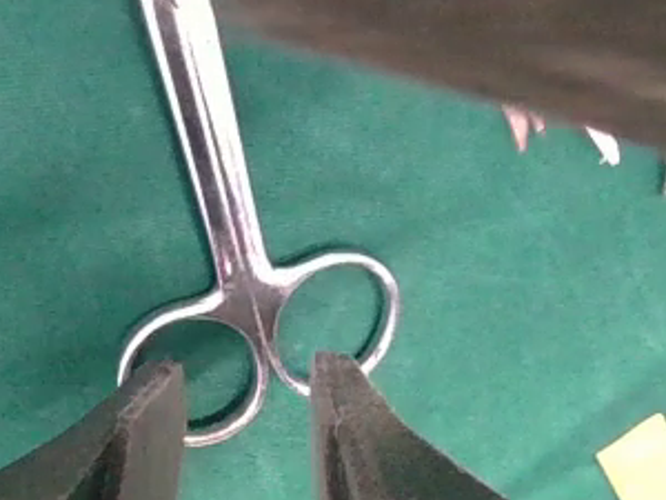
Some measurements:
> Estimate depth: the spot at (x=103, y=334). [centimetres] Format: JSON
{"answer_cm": 14.6}
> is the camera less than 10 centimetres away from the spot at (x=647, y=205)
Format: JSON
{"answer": false}
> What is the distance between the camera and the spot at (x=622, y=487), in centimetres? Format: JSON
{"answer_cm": 22.7}
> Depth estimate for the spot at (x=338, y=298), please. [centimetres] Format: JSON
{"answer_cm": 16.3}
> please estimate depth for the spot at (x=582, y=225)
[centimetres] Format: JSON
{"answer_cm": 17.9}
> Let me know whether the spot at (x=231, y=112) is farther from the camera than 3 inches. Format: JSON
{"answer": true}
